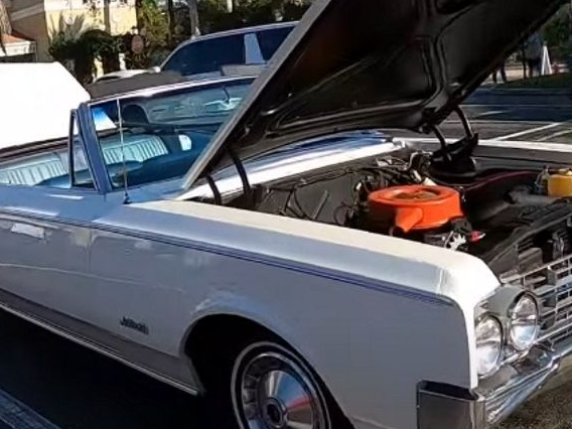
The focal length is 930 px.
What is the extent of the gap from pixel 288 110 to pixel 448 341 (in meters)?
1.50

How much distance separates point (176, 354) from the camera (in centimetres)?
391

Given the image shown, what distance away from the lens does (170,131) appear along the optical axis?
4.71 meters

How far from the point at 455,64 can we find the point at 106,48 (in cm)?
3907

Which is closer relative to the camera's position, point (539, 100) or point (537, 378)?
point (537, 378)

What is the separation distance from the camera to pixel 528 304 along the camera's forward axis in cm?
311

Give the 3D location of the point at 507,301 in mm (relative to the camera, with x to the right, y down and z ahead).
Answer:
(710, 280, 2990)

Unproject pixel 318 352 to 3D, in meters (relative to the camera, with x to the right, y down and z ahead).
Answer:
(0.11, 0.48, 3.24)

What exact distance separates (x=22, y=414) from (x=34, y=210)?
1033mm

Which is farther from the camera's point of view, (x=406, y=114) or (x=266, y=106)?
(x=406, y=114)

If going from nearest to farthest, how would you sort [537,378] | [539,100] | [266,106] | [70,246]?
1. [537,378]
2. [266,106]
3. [70,246]
4. [539,100]

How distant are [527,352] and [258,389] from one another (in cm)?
113

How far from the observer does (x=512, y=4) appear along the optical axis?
447cm

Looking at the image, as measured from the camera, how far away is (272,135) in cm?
414

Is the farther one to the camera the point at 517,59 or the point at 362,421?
the point at 517,59

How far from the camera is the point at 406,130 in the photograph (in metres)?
5.31

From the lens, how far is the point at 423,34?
4291 millimetres

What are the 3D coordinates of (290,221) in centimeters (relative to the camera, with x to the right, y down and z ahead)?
(2, 3, 364)

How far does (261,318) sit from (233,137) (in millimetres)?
790

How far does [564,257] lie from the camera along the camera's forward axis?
137 inches

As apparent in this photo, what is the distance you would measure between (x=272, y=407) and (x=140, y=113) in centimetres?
177

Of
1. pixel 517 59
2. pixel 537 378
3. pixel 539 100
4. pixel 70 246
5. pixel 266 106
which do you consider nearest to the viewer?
pixel 537 378

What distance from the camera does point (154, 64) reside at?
1465 inches
